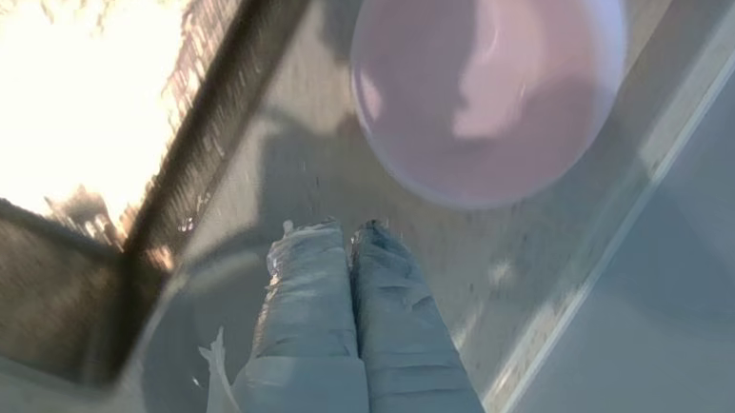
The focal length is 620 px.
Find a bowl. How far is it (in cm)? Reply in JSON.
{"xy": [487, 62], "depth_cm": 28.9}
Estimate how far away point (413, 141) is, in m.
0.28
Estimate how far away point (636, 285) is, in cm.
29.3
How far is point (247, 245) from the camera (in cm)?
31.5
